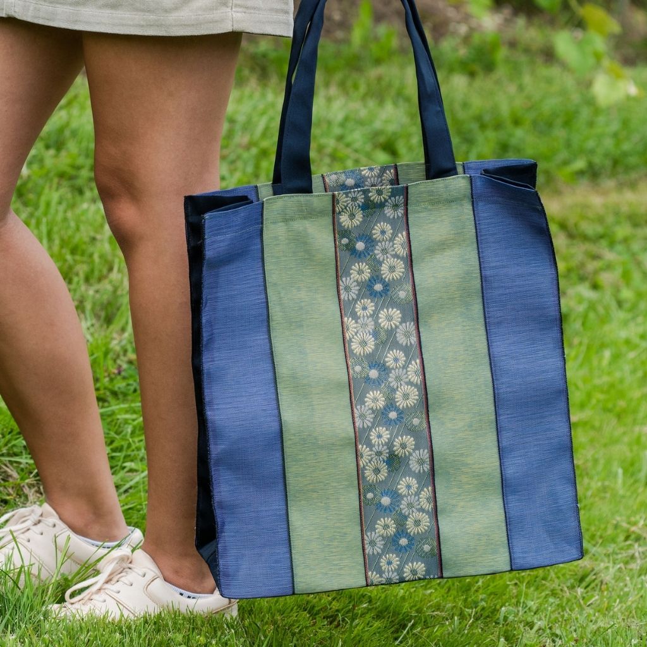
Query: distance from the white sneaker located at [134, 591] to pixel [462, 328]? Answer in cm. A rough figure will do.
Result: 53
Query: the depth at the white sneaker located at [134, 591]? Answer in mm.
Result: 1587
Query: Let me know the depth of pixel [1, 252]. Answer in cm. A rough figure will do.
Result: 157
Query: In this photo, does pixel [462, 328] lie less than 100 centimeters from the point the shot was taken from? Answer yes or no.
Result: no
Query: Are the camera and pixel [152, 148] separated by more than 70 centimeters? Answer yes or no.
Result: yes
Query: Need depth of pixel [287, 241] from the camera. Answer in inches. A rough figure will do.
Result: 57
